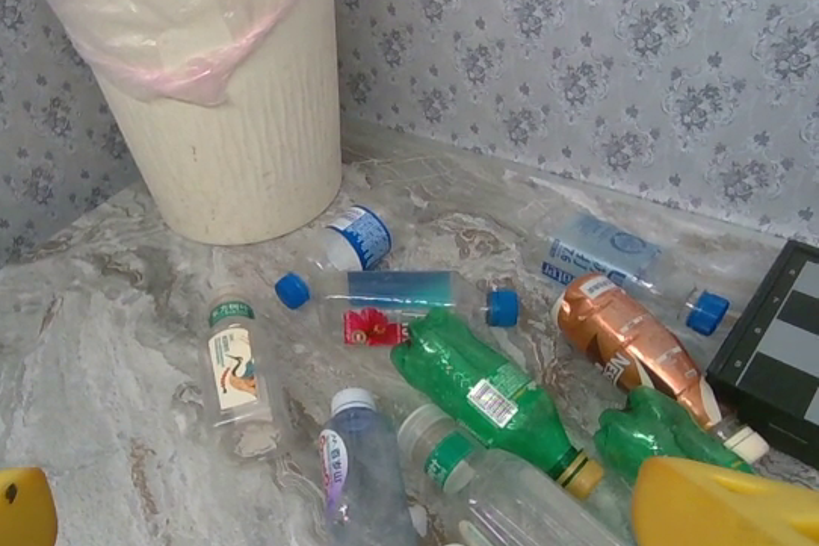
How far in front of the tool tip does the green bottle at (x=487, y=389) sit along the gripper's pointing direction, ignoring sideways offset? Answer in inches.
roughly 10.1 in
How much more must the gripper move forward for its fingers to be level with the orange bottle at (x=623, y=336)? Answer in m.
roughly 0.293 m
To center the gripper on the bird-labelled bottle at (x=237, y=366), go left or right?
left
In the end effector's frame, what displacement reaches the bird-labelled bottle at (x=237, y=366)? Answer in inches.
left: 2.9 in, down: 7.0 in, forward: 11.5 in
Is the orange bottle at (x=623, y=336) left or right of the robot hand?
right
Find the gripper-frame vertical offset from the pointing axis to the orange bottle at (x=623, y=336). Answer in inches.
down: 6.1 in
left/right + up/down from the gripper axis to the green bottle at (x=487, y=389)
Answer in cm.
right: 10.1 cm, down: 17.2 cm
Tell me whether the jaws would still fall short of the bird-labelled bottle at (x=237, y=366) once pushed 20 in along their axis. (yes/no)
no
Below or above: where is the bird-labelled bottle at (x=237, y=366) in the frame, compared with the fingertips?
above
